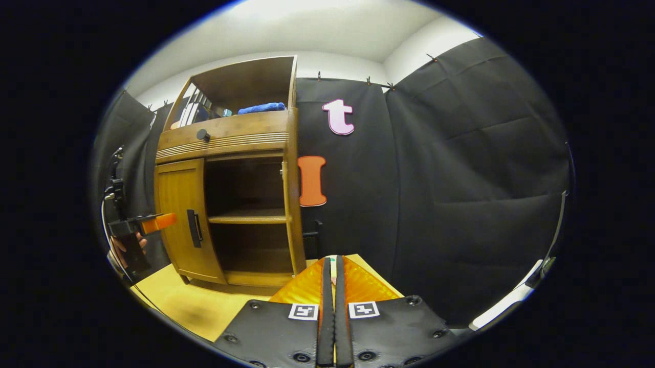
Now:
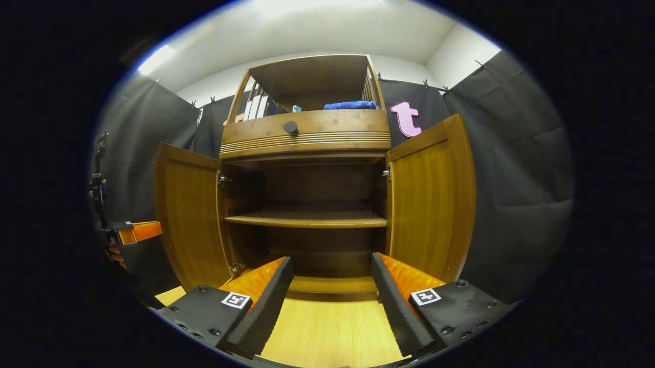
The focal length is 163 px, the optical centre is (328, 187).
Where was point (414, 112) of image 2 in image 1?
[347, 109]
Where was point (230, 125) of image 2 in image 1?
[165, 133]
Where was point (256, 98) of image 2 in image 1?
[189, 105]
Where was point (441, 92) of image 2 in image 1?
[384, 88]
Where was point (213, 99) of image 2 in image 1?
[166, 102]
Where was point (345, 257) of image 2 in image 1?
[275, 253]
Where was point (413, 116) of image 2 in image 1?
[346, 113]
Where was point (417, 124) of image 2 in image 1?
[349, 121]
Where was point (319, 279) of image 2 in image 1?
[245, 273]
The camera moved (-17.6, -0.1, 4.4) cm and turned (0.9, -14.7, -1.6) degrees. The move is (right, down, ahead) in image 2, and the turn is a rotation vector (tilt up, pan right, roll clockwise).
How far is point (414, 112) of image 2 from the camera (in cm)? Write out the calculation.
In image 1: (347, 109)
Lens distortion: too large to triangulate
Depth by eye ≈ 82.8 cm
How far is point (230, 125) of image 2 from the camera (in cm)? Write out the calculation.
In image 1: (165, 133)
Lens distortion: too large to triangulate
Depth by eye ≈ 45.9 cm
